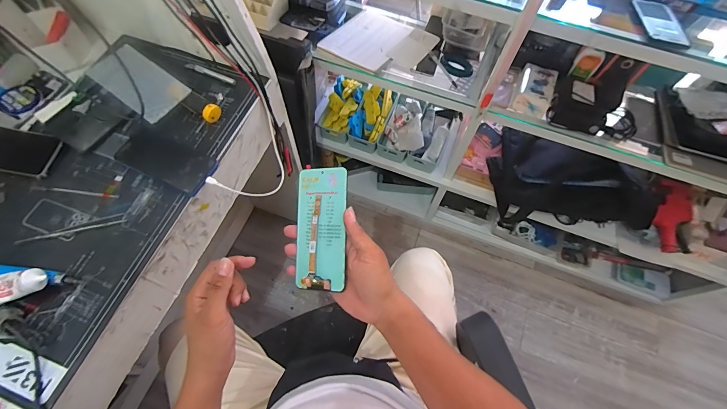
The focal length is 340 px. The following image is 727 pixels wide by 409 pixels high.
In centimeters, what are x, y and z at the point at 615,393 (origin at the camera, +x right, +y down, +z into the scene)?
(81.6, 61.1, 109.8)

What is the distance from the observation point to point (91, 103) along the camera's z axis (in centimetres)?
57.4

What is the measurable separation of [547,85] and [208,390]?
36.85 inches

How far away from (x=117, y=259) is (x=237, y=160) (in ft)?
0.801

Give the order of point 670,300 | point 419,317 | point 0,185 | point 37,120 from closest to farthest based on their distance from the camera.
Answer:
point 419,317, point 0,185, point 37,120, point 670,300

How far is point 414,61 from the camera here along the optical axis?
0.925 m

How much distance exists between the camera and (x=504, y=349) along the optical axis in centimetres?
51.3

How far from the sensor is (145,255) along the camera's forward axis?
1.586 ft

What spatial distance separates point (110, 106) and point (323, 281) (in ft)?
1.634

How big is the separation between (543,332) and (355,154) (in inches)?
35.15

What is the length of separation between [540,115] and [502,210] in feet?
1.087

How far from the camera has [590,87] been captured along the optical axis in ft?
2.778

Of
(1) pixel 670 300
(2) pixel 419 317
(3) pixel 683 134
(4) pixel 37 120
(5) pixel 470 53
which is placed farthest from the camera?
(1) pixel 670 300

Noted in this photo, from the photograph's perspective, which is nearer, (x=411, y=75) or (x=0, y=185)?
(x=0, y=185)

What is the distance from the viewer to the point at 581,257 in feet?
4.064

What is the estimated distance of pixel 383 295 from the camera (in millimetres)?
400

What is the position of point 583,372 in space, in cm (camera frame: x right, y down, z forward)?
(72.4, 55.4, 112.0)

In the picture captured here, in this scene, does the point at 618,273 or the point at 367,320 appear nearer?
the point at 367,320

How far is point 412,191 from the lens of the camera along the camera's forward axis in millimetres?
1348

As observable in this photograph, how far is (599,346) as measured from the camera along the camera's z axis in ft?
3.817

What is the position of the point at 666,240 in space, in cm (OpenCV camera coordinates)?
(83.9, 10.0, 93.9)

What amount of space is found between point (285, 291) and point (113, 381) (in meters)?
0.722

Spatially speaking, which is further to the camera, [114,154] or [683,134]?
[683,134]
